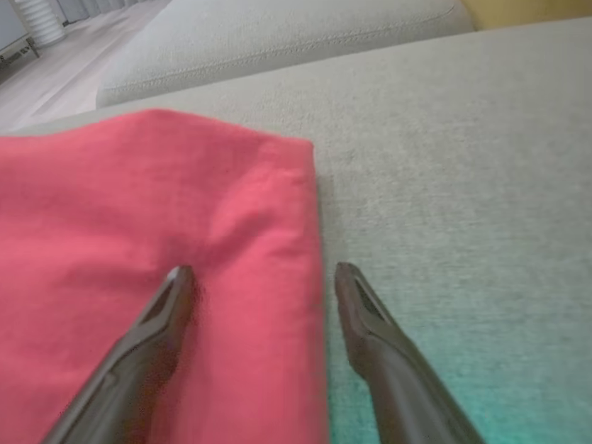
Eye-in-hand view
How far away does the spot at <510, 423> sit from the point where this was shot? 0.086m
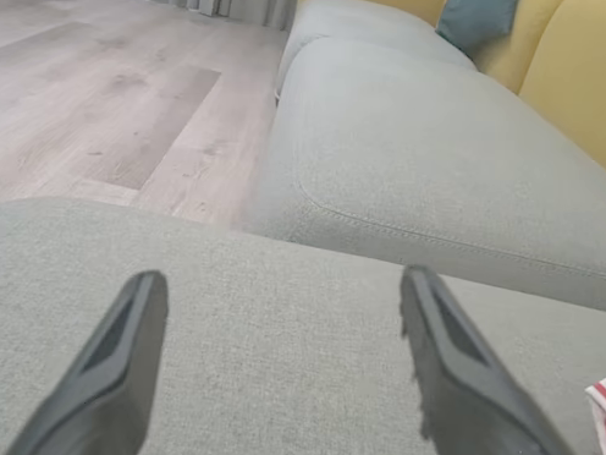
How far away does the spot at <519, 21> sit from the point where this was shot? 1.703m
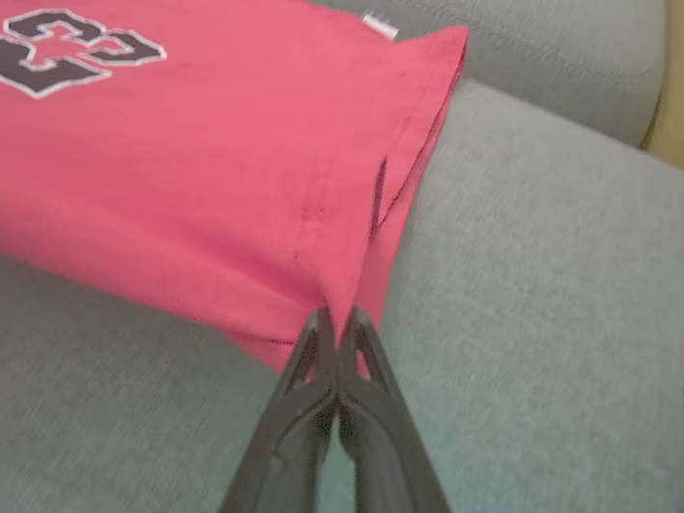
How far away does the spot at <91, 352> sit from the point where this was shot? 0.158m
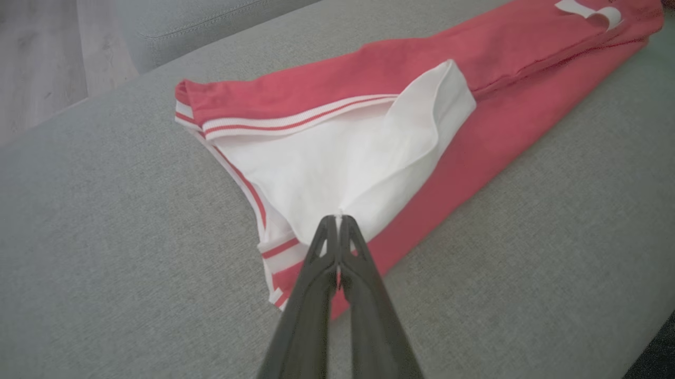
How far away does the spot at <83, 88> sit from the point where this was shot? 0.904m
